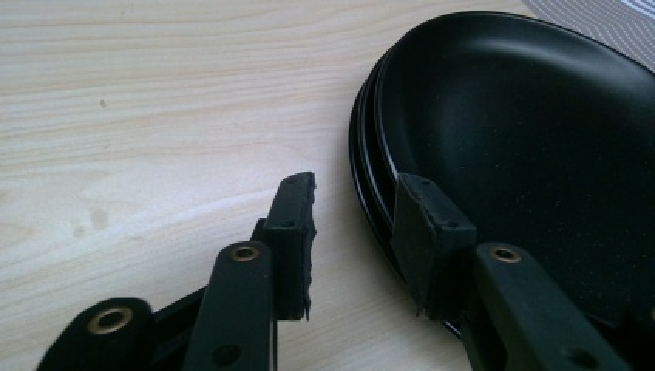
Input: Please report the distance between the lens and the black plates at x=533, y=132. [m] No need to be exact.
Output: ~0.20 m.
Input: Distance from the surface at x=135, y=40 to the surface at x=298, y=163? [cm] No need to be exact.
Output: ~13 cm.
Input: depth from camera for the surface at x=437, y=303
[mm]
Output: ~78 mm.
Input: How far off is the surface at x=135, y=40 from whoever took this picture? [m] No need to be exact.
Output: ~0.21 m.
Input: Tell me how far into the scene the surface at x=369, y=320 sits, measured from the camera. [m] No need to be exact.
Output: ~0.15 m.
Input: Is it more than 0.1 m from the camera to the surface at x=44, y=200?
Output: Yes.
